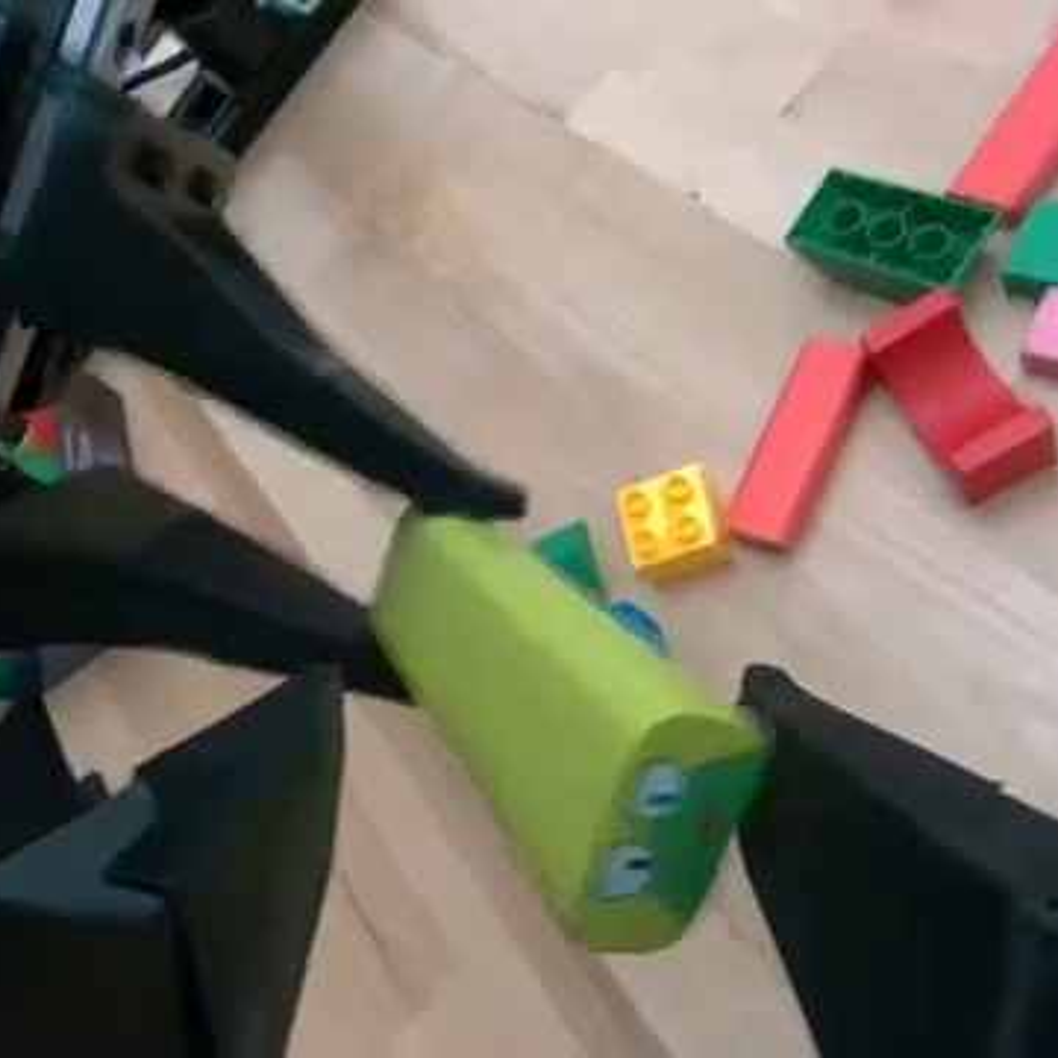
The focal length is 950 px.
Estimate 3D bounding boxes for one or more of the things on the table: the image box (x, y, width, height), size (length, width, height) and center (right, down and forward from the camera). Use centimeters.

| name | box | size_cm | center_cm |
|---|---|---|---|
| red curved block | [861, 291, 197, 212] | [6.2, 3.1, 3.0] | [13.9, -4.0, 31.7] |
| dark green toy brick | [788, 170, 211, 133] | [6.0, 4.2, 2.3] | [12.8, -10.1, 35.0] |
| yellow toy brick | [617, 464, 115, 118] | [3.5, 3.4, 2.1] | [5.5, -0.1, 35.7] |

